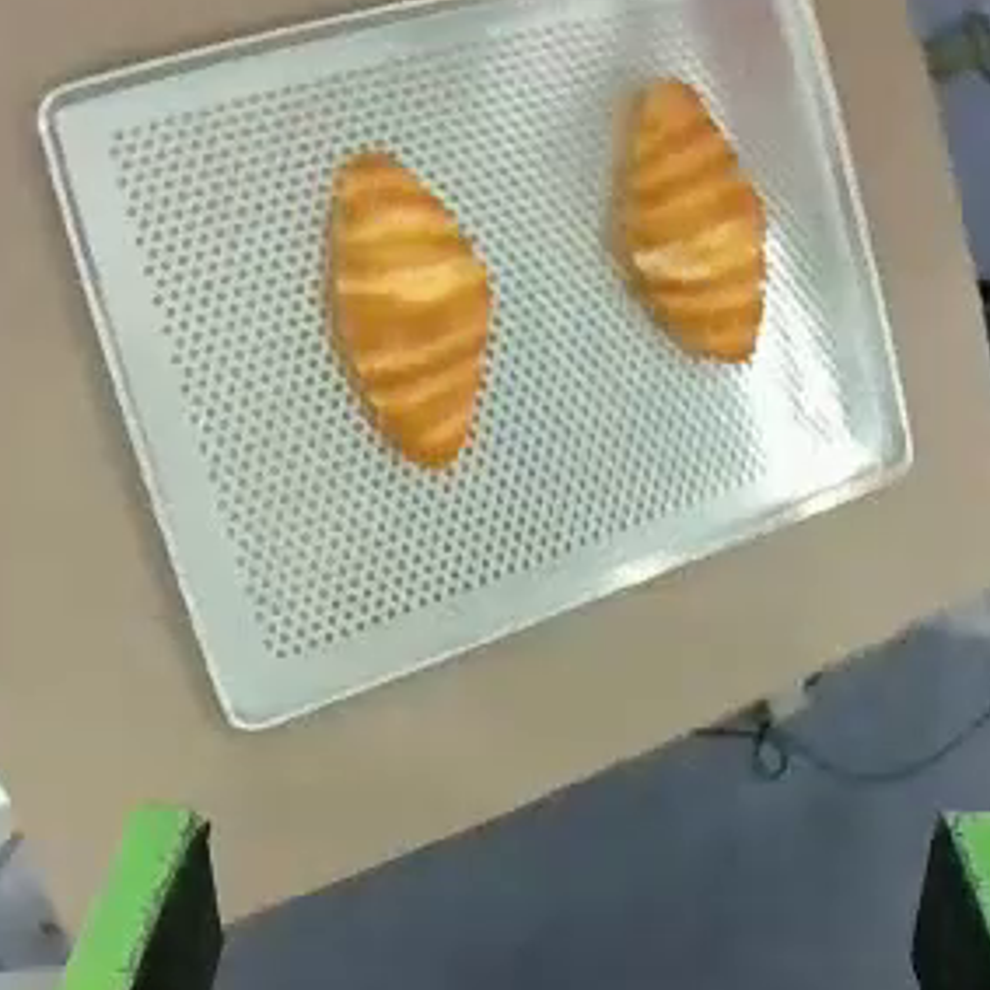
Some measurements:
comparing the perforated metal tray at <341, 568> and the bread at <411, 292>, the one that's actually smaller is the bread.
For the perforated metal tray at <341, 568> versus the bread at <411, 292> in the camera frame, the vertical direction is down.
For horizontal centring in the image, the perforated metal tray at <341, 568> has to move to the right.
